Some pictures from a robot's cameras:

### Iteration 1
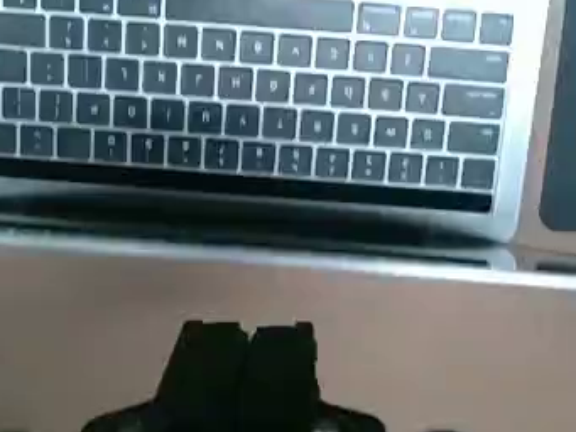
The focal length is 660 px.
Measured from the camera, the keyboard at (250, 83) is 0.327 m away.

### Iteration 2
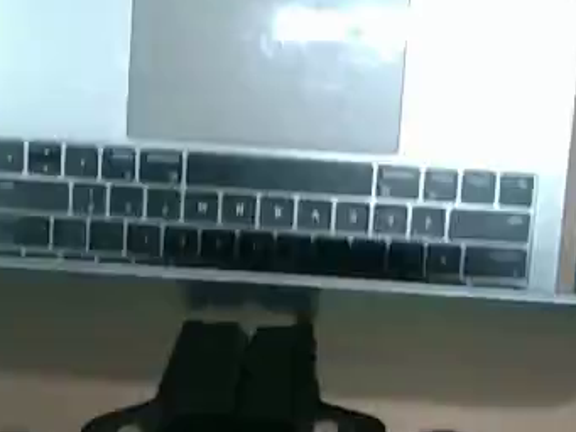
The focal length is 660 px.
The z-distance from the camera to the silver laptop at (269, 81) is 0.321 m.
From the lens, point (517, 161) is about 0.325 m away.
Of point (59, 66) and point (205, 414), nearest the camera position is point (205, 414).
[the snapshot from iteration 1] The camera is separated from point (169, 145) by 0.336 m.
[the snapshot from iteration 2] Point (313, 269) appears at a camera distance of 0.337 m.

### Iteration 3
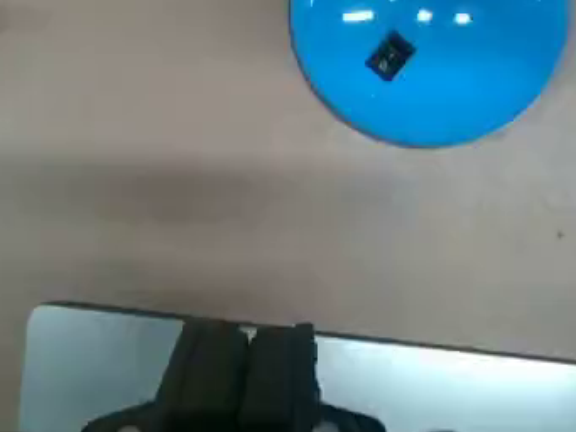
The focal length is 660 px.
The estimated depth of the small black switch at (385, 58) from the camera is 0.296 m.
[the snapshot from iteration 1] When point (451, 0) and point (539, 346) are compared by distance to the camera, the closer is point (451, 0).
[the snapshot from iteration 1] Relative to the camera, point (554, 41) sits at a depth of 0.326 m.
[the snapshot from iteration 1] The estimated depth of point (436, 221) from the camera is 0.348 m.
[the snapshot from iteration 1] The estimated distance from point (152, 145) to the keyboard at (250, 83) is 0.060 m.
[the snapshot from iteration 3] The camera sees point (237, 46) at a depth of 0.334 m.
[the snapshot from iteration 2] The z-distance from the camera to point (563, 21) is 0.313 m.
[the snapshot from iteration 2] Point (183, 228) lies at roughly 0.334 m from the camera.
